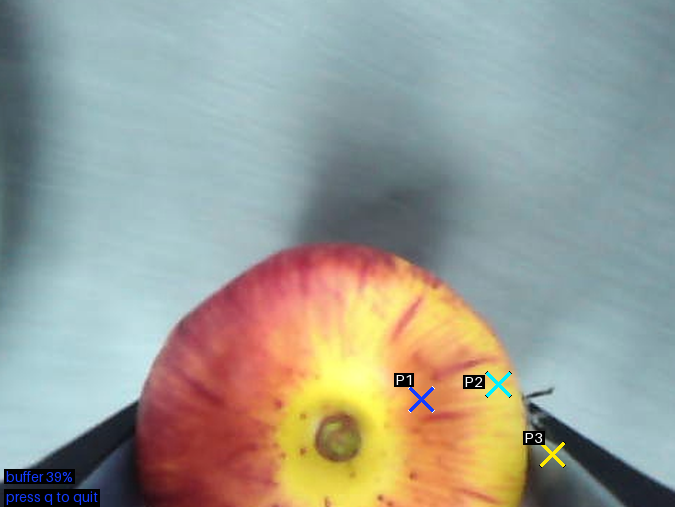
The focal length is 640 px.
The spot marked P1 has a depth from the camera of 0.097 m.
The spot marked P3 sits 0.105 m from the camera.
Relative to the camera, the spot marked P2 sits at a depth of 0.102 m.
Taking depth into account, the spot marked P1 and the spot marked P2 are 0.014 m apart.
